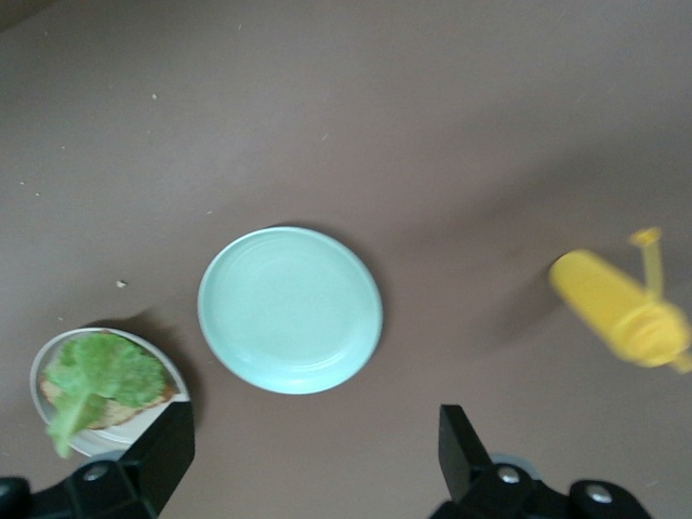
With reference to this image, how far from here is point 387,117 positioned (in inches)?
15.89

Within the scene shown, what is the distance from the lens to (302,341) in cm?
48.4

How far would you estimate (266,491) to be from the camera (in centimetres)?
57.1

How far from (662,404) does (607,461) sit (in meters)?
0.097

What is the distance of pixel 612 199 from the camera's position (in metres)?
0.412

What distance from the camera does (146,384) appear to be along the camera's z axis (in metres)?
0.481

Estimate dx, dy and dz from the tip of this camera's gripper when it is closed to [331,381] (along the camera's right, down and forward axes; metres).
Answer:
(-0.009, 0.078, 0.316)

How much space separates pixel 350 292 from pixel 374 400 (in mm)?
150

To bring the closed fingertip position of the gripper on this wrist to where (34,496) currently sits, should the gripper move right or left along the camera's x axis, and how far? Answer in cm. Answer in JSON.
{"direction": "left", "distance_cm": 6.8}

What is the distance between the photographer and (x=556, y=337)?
466 mm

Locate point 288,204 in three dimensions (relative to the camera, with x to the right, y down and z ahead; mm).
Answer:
(-63, -59, 439)

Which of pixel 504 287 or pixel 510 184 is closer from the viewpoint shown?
pixel 510 184

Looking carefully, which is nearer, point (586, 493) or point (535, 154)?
point (586, 493)

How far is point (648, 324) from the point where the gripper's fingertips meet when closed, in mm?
266

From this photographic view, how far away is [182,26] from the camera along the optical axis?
0.391 meters

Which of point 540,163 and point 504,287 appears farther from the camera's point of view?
point 504,287

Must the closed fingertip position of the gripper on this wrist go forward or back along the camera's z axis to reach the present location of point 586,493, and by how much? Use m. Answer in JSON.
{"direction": "back", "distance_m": 0.069}

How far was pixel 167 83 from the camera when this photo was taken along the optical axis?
1.341 feet

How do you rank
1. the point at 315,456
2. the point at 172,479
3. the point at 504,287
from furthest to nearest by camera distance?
the point at 315,456, the point at 504,287, the point at 172,479

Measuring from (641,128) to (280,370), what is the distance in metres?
0.449

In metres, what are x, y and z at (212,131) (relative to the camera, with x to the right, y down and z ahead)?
(-0.137, -0.131, 0.421)

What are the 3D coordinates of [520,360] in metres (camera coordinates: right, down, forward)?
(0.197, 0.114, 0.478)

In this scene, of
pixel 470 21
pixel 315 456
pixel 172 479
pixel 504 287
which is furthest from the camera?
pixel 315 456

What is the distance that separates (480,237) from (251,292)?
255mm

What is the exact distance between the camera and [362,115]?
1.327 ft

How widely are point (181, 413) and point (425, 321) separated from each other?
36.3 centimetres

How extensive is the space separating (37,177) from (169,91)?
0.182 metres
